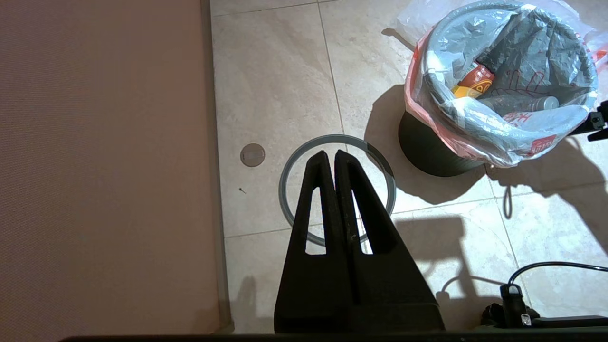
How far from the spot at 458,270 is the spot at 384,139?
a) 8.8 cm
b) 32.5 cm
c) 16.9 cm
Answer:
b) 32.5 cm
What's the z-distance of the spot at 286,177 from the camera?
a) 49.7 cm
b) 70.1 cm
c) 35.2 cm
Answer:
b) 70.1 cm
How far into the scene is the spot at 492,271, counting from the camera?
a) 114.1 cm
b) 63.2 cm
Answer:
b) 63.2 cm
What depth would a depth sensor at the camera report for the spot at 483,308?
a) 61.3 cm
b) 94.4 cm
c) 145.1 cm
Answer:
a) 61.3 cm
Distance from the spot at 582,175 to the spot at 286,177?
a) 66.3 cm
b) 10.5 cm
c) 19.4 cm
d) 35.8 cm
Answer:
a) 66.3 cm
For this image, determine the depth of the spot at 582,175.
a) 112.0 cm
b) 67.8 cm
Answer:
b) 67.8 cm
